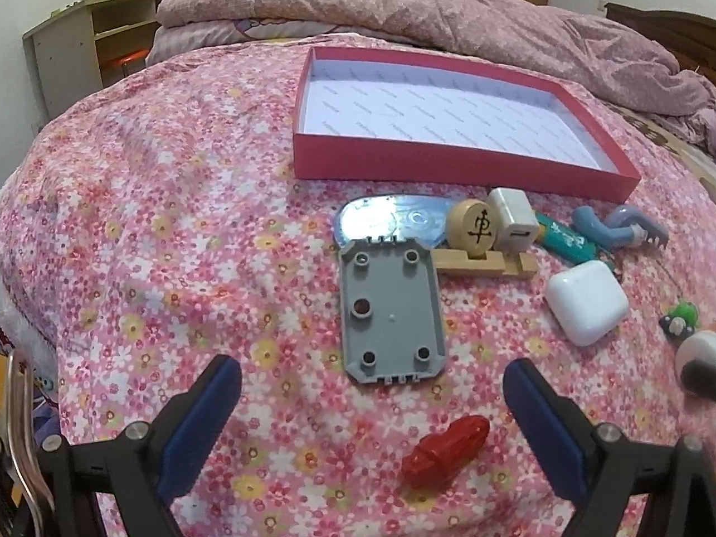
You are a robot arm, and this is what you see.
To grasp the grey plastic plate located at x=391, y=322, what opening width is needed in inches? Number only.
Answer:
1.7
So how long's the grey plastic plate located at x=391, y=322 in inches? Number only.
Answer:
2.6
How far does the camera sit from the grey plastic plate located at x=391, y=322 in inches? Number only.
Answer:
5.9
Compute the depth of the floral bedspread located at x=159, y=233 in camera coordinates. Give it in inches. Number only.
Answer:
6.2
